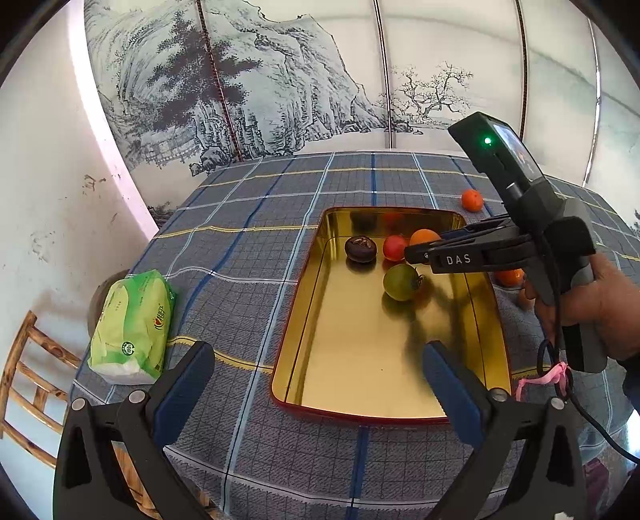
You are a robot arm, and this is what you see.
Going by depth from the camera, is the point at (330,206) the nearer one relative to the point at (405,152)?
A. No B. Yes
B.

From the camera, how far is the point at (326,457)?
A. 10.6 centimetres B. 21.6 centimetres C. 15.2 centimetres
C.

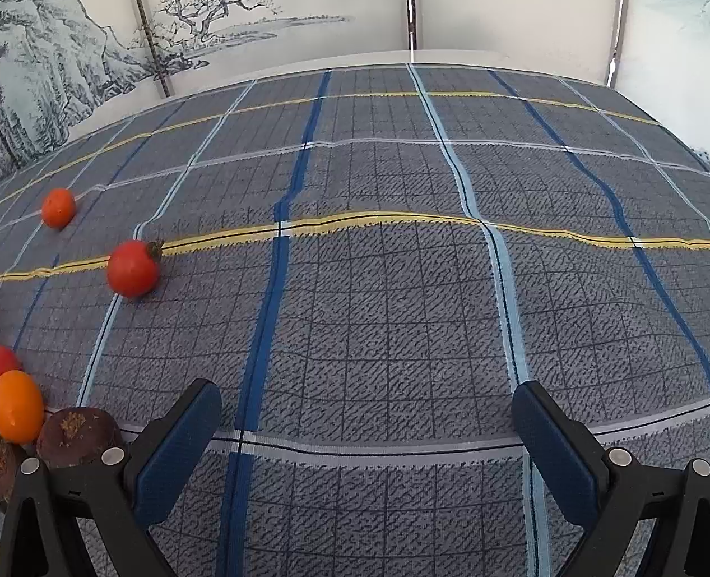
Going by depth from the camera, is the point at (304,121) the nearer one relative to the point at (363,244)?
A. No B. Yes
A.

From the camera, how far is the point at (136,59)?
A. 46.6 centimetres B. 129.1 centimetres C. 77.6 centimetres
A.

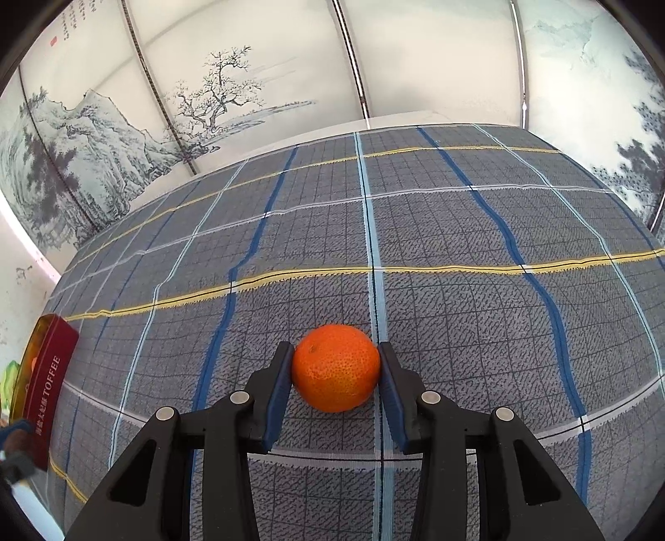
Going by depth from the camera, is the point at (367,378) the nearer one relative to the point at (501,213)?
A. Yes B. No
A.

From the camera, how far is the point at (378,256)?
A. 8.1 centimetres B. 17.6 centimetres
B.

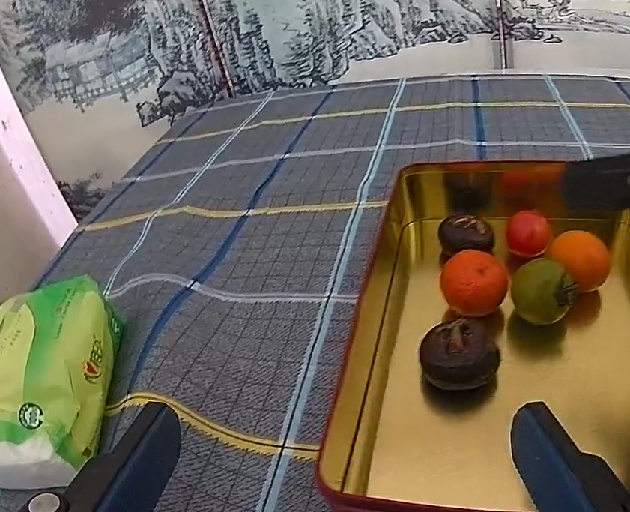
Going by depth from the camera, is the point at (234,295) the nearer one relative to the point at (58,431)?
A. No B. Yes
A.

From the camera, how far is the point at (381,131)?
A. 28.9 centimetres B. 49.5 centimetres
B.

